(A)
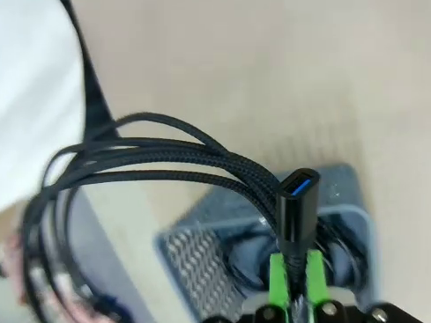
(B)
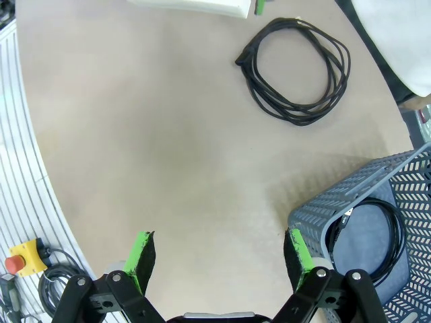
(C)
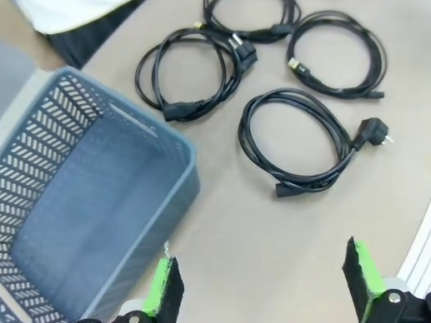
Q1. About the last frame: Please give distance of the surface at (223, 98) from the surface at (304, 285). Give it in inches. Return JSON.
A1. {"estimate_in": 11.0}

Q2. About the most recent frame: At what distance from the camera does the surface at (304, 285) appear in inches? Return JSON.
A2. {"estimate_in": 14.1}

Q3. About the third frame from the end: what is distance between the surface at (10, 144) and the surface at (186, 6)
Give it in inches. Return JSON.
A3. {"estimate_in": 10.9}

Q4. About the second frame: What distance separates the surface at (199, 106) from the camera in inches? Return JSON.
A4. {"estimate_in": 13.2}

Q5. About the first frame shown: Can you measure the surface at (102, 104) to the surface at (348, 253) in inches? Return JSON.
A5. {"estimate_in": 15.6}

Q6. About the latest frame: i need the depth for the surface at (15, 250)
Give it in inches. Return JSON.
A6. {"estimate_in": 15.6}

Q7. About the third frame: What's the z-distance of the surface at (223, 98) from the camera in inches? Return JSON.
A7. {"estimate_in": 16.9}

